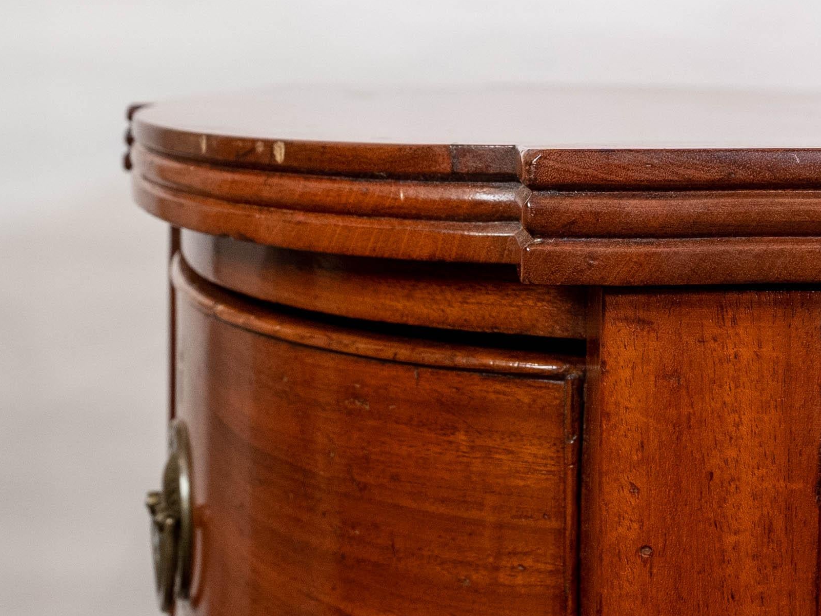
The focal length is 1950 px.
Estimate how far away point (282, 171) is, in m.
0.559
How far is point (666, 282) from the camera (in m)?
0.510
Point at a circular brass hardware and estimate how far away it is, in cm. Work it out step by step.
Position in the image: (172, 522)
Edges: (168, 612), (178, 420)
Apparent span = sqrt((178 - 168)**2 + (612 - 420)**2) = 192 px
Physical span ~ 6.6 cm
Depth = focal length * physical span / apparent span = 1950 * 6.6 / 192 = 67.0 cm
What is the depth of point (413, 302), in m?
0.555
